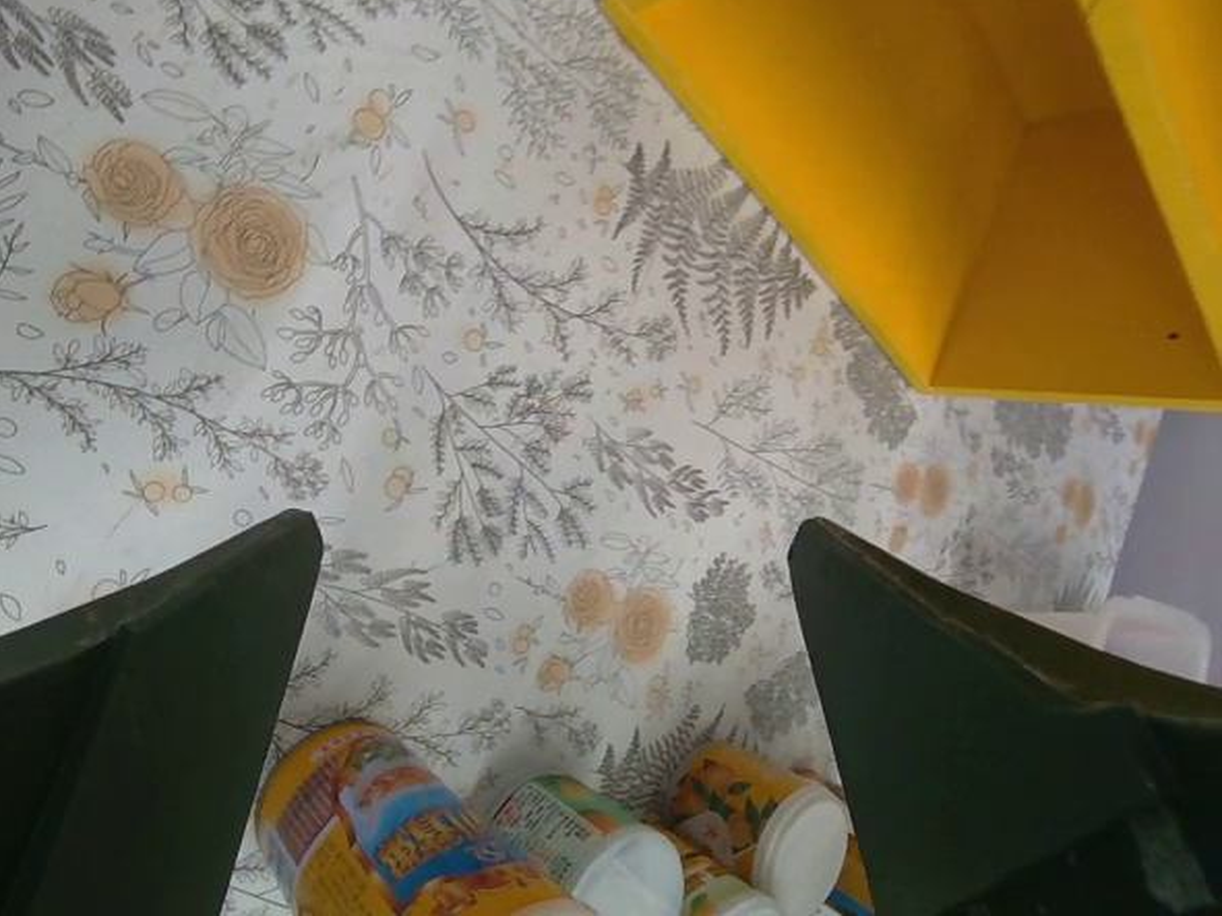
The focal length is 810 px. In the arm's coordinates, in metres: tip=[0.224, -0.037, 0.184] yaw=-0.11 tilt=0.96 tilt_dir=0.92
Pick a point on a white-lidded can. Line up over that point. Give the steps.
White-lidded can: at (608, 859)
Going straight down, the gripper lands at: (260, 444)
Error right in the image ≈ 0.112 m
Error up in the image ≈ -0.170 m
Image right, in the arm's axes = (cos(yaw), sin(yaw)) = (cos(-0.11), sin(-0.11)) = (0.994, -0.110)
Image up, in the arm's axes = (-sin(yaw), cos(yaw)) = (0.110, 0.994)
Move = error right × image right + error up × image up = 0.112 × (0.994, -0.110) + (-0.170) × (0.110, 0.994) = (0.093, -0.181) m
Target = tip + move = (0.224, -0.037) + (0.093, -0.181) = (0.317, -0.218) m
Length of the move = √(0.093² + (-0.181)²) = 0.203 m
Already lined up (within 0.02 m)? 0.203 ≥ 0.02, so no
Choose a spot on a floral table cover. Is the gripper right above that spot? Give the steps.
Floral table cover: at (323, 218)
Going straight down, the gripper lands at: (260, 444)
Error right in the image ≈ 0.025 m
Error up in the image ≈ 0.083 m
Image right, in the arm's axes = (cos(yaw), sin(yaw)) = (cos(-0.11), sin(-0.11)) = (0.994, -0.110)
Image up, in the arm's axes = (-sin(yaw), cos(yaw)) = (0.110, 0.994)
Move = error right × image right + error up × image up = 0.025 × (0.994, -0.110) + 0.083 × (0.110, 0.994) = (0.034, 0.080) m
Target = tip + move = (0.224, -0.037) + (0.034, 0.080) = (0.258, 0.043) m
Length of the move = √(0.034² + 0.080²) = 0.087 m
Lined up (within 0.02 m)? 0.087 ≥ 0.02, so no
